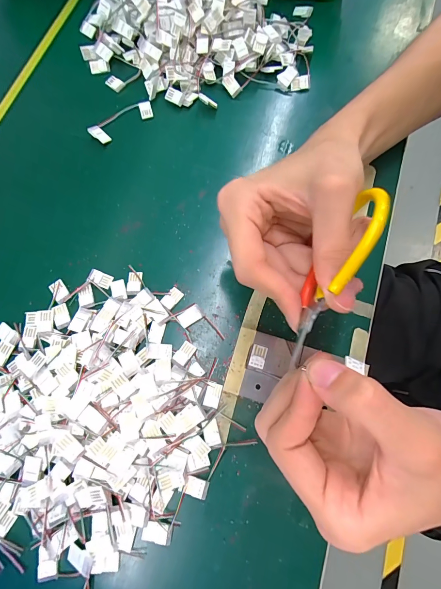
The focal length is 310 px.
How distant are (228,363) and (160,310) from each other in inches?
2.69

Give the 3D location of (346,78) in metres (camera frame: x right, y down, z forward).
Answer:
(0.131, -0.225, 0.318)

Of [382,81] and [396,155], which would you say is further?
[396,155]

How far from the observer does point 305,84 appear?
0.308 metres

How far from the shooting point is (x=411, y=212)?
3.841 ft

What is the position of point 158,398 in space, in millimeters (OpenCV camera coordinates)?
(-44, 74, 218)

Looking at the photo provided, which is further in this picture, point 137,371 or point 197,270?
point 197,270

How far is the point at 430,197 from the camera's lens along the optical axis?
1156 mm

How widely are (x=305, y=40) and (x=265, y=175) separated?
9.94 inches

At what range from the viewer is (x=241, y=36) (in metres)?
0.301

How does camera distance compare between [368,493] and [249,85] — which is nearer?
[368,493]

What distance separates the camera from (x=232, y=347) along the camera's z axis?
0.241 metres

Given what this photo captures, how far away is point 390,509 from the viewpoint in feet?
0.429

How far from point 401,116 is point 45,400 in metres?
0.337

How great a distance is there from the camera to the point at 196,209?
27.6cm

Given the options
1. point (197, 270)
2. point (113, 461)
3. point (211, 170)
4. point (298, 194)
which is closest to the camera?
point (298, 194)

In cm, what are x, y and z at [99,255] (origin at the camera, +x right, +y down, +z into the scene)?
(-10.5, -3.4, 26.4)

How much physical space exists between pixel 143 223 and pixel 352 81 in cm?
26.3

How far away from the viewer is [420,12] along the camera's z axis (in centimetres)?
34.4

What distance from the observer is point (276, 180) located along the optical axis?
17.1 centimetres

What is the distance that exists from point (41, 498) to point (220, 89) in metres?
0.378

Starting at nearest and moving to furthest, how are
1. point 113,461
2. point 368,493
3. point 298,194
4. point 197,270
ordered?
point 368,493 < point 298,194 < point 113,461 < point 197,270
